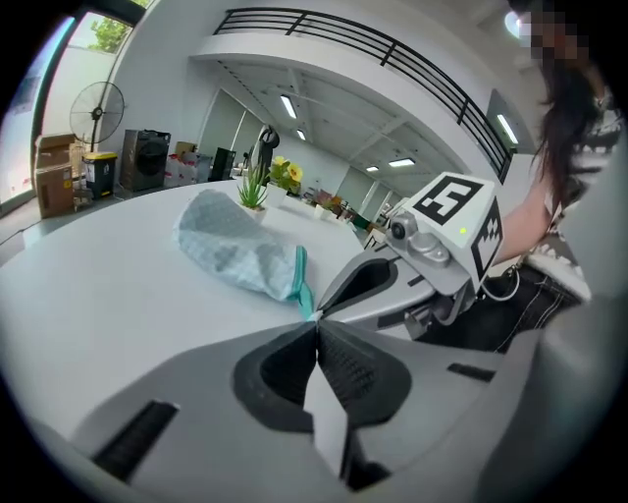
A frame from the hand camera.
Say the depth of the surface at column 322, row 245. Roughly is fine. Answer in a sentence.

The surface at column 322, row 245 sits about 373 mm away.

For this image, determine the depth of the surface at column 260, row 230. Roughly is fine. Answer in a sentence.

I'd say 217 mm.

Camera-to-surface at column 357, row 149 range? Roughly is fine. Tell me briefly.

Roughly 4136 mm from the viewpoint.

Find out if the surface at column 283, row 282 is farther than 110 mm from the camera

yes

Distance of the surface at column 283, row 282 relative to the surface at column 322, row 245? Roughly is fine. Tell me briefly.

Around 208 mm, point to point.

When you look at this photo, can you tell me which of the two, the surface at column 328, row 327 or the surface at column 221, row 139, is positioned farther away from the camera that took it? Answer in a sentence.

I'd go with the surface at column 221, row 139.

